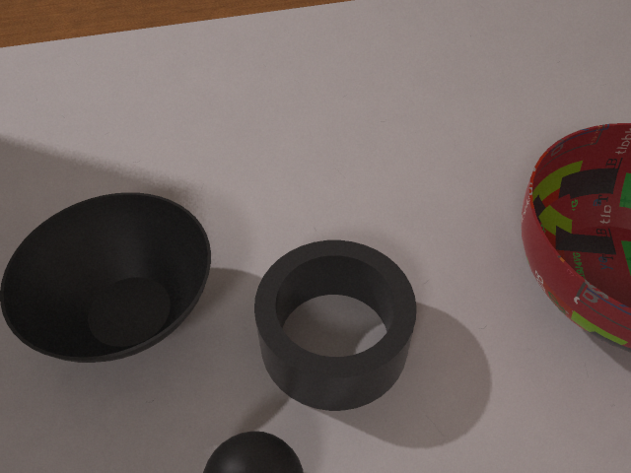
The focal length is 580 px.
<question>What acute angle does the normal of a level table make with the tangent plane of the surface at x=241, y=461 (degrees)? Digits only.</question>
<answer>79</answer>
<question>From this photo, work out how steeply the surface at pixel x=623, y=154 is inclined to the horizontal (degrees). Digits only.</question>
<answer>79</answer>
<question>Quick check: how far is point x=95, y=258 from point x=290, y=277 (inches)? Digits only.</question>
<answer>5.9</answer>
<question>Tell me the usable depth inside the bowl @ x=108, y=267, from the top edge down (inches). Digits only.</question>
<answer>2.1</answer>
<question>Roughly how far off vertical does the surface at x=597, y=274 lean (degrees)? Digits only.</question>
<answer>90</answer>
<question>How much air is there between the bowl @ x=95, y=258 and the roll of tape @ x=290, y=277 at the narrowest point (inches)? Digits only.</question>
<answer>1.3</answer>
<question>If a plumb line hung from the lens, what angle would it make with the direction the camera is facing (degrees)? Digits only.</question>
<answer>39</answer>
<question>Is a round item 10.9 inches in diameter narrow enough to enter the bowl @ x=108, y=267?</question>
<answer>No.</answer>
